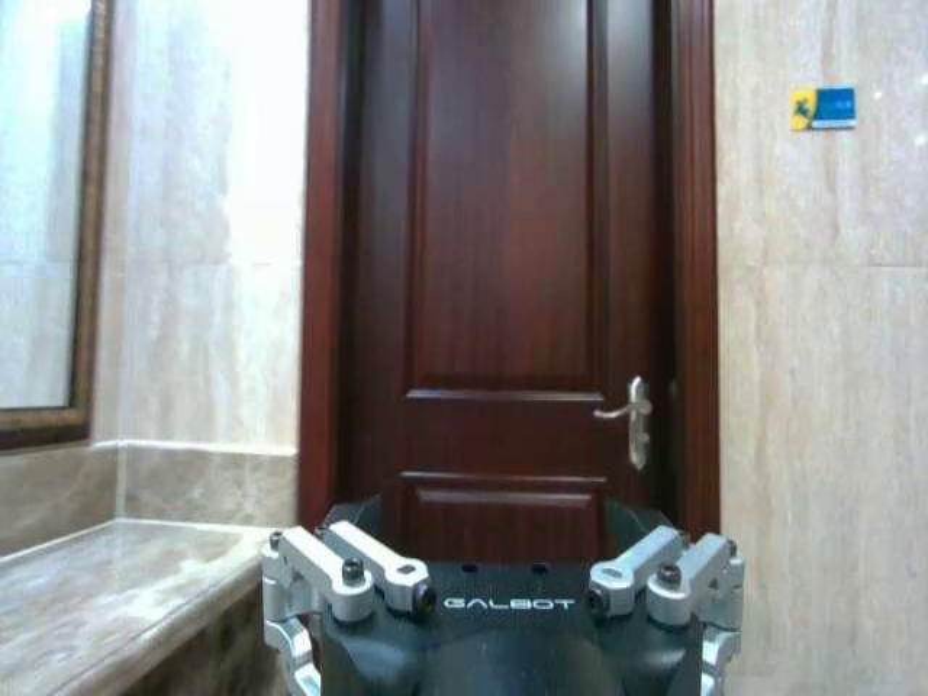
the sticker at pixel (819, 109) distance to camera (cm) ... 93.0
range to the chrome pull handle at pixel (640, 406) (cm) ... 97.5
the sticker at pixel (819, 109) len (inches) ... 4.7
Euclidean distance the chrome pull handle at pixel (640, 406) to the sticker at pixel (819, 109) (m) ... 0.565
